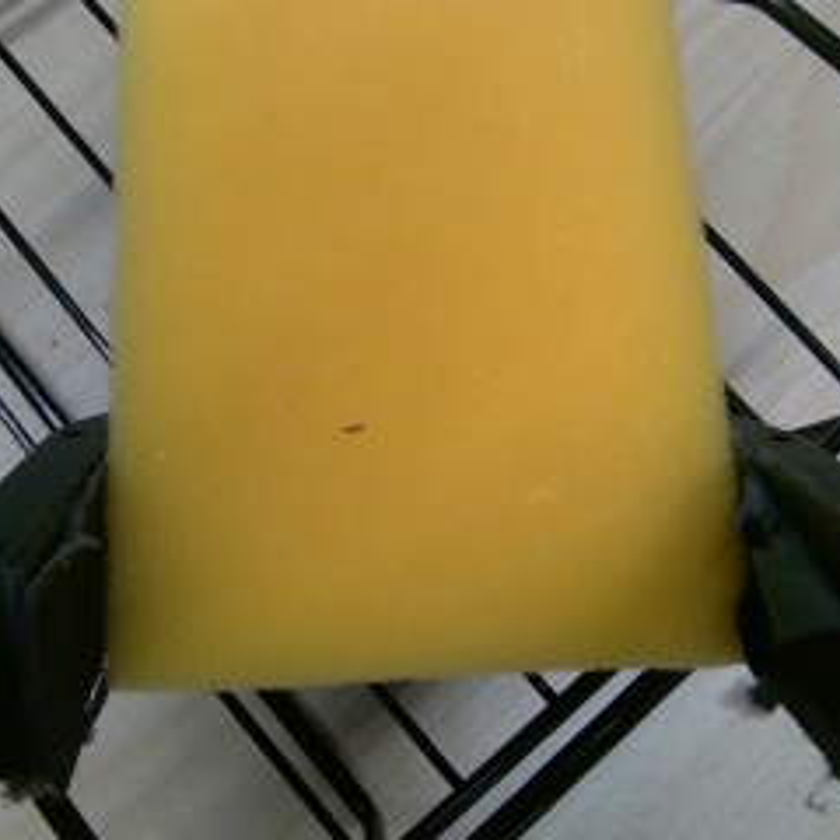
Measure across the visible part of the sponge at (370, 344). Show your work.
Physical span: about 6.4 cm
Edges: (117, 344), (712, 344)
Apparent span = 712 - 117 = 595 px
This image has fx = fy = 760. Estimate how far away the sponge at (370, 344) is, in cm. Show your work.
Distance = focal length * physical span / apparent span = 760 * 6.4 / 595 = 8.2 cm
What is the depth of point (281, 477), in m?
0.078
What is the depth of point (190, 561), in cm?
7.8
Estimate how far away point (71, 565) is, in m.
0.073
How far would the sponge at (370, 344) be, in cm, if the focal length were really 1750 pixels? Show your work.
Distance = focal length * physical span / apparent span = 1750 * 6.4 / 595 = 18.8 cm
